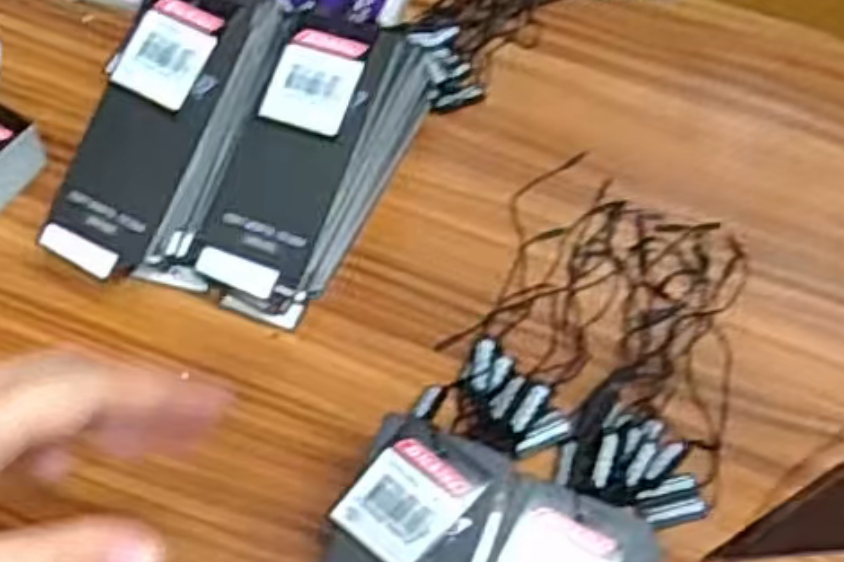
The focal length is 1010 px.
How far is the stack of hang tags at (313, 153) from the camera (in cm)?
43.6
